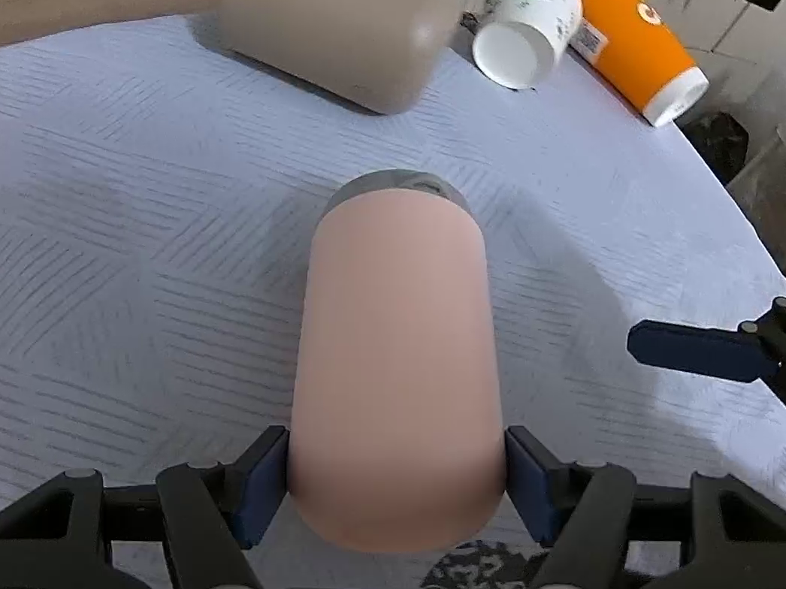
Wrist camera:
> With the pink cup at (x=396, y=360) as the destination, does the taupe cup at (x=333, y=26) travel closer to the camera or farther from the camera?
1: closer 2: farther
1: closer
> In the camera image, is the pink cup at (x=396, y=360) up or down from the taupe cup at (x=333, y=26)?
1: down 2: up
1: down
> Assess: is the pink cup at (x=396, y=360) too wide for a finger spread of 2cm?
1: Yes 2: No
1: Yes
